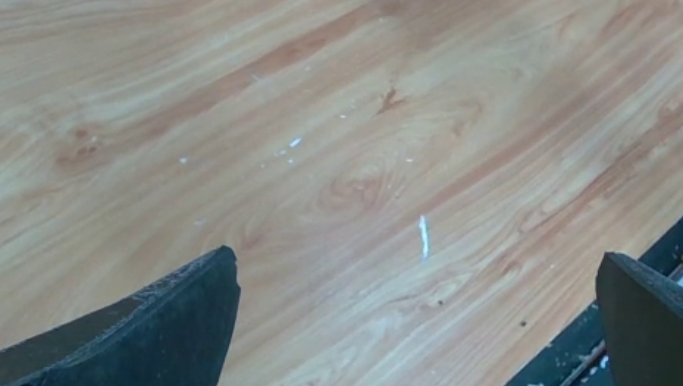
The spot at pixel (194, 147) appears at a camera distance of 0.41m.
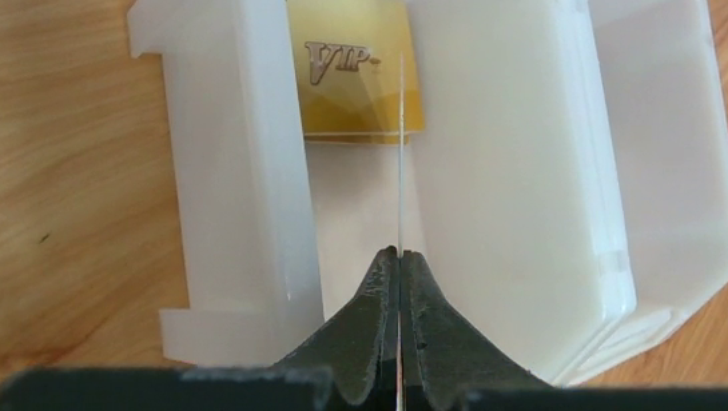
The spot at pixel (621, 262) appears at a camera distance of 0.18m.
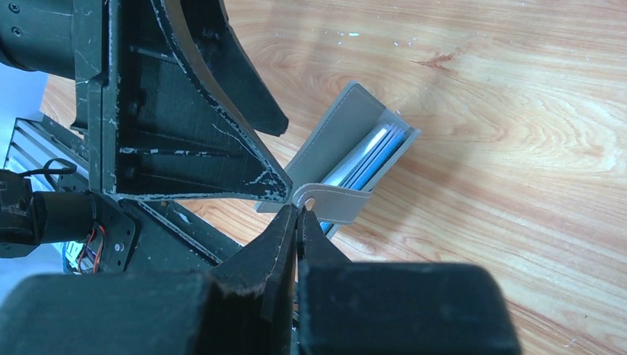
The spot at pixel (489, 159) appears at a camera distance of 0.22m.
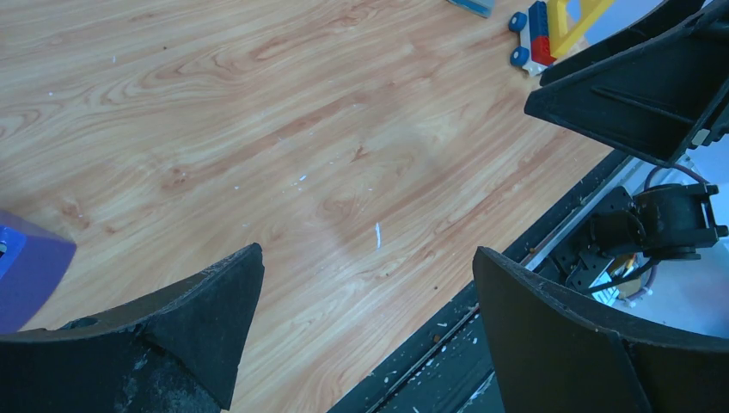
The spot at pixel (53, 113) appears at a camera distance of 0.34m.
